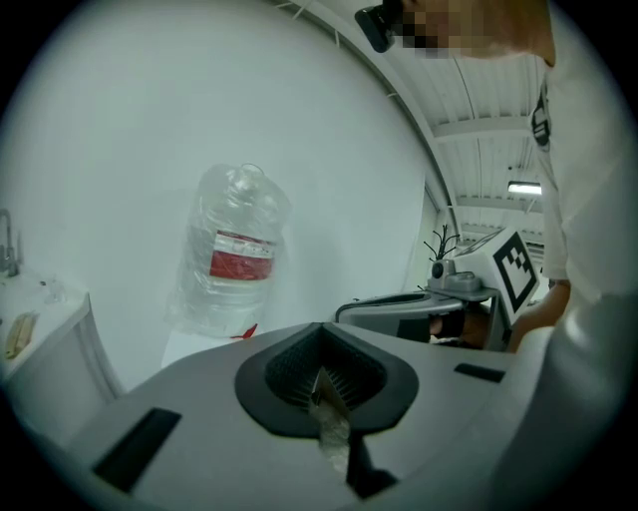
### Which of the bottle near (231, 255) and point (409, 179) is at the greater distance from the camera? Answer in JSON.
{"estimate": "point (409, 179)"}

